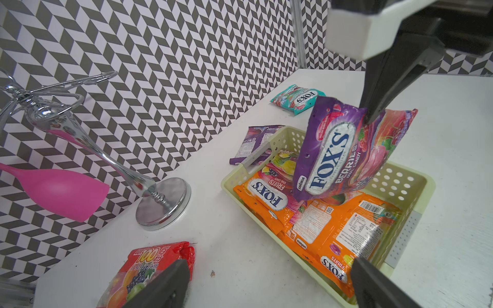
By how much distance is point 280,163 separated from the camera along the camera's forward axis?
0.406 m

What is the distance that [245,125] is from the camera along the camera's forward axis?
65.0cm

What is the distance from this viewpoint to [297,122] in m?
0.560

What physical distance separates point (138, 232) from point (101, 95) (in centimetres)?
34.1

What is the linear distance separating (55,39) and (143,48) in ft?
0.516

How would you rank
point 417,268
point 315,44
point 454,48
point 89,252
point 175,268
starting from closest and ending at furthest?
point 175,268 → point 454,48 → point 417,268 → point 89,252 → point 315,44

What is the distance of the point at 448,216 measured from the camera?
0.909ft

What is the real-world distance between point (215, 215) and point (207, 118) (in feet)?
1.199

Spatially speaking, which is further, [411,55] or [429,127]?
[429,127]

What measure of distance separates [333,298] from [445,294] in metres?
0.141

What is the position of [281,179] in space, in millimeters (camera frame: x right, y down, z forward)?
(48, 33, 372)

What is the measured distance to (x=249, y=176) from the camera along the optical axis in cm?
39.8

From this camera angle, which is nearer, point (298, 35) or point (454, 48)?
point (454, 48)

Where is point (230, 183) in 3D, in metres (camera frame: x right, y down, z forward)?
(-0.061, 0.041, 0.371)

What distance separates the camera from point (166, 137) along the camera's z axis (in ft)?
1.853

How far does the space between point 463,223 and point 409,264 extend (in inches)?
4.36

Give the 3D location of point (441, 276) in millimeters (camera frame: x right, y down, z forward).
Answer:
(250, 145, 235)

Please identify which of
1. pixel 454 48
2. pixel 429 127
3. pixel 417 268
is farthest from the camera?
pixel 429 127

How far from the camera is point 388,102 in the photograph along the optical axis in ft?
0.571

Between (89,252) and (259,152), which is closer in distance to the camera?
(259,152)

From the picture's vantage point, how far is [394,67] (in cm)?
15.2

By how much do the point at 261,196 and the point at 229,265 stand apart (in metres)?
0.135

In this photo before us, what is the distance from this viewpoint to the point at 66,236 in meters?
0.466
